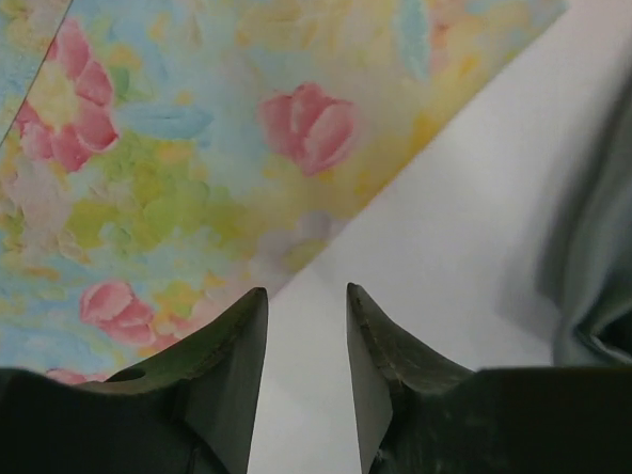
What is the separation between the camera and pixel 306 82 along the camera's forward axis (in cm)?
16.5

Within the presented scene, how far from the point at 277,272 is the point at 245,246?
2.1 cm

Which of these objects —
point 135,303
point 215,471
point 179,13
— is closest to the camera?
point 215,471

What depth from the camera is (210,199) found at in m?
0.181

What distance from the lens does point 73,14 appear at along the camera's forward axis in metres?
0.147

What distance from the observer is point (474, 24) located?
0.163 meters

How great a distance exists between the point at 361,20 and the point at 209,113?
0.068 meters

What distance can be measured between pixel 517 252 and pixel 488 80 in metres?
0.088

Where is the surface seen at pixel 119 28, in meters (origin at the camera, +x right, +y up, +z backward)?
(-0.070, 0.074, -0.150)

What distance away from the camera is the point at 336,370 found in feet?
0.766

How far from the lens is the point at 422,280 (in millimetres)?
213

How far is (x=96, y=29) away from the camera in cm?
14.9

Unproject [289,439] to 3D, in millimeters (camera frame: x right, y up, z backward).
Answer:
(-16, -122, -253)

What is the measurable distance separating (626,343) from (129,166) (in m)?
0.229

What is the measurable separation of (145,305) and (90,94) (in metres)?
0.095

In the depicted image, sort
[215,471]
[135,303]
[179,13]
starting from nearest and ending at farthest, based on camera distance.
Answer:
1. [215,471]
2. [179,13]
3. [135,303]

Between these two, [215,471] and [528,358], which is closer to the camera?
[215,471]

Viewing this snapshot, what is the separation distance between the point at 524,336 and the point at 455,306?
5.0 cm

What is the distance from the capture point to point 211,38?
0.509ft

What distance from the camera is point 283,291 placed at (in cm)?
20.7

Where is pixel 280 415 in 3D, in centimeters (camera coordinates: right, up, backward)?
(-2.1, -10.4, -24.4)

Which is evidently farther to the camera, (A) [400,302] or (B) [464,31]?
(A) [400,302]

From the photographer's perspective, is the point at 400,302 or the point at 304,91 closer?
the point at 304,91
